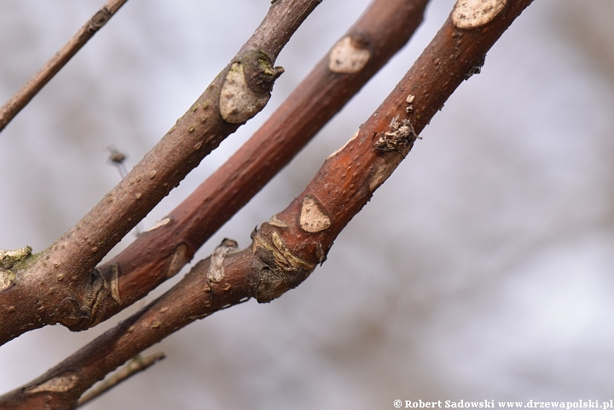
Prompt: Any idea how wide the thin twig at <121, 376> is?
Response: Approximately 0.2 centimetres.

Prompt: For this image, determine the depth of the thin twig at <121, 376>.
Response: Approximately 14.5 centimetres.

